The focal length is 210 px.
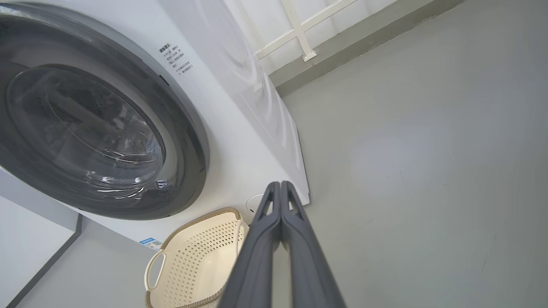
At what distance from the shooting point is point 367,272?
398mm

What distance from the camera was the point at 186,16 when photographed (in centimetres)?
32.1

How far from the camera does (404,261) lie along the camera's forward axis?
379 millimetres

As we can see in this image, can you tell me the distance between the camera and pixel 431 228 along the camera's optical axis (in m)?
0.390

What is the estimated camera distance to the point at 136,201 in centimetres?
48.9

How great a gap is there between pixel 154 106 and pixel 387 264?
0.499m

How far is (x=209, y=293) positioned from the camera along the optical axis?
0.561 meters

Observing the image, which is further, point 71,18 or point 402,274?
point 402,274

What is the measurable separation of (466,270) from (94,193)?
763mm

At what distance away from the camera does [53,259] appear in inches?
49.34

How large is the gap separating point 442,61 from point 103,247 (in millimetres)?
1685

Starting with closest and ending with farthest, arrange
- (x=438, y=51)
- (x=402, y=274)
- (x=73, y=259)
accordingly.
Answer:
(x=402, y=274)
(x=438, y=51)
(x=73, y=259)

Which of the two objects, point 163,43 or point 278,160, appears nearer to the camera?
point 163,43

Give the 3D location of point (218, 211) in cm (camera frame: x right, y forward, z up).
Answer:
(-14.7, 56.0, -15.7)

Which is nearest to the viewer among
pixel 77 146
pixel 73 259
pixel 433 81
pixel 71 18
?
pixel 71 18

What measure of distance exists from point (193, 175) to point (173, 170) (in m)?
0.050

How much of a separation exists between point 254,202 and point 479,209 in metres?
0.463

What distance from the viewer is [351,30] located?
109.7 centimetres

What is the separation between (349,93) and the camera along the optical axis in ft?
2.818

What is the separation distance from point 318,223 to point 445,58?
2.333 ft

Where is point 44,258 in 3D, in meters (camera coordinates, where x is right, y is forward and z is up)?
(-1.441, 1.222, -0.657)

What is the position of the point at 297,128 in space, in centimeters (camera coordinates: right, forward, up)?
(10.0, 87.2, 10.2)

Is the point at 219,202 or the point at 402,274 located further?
the point at 219,202
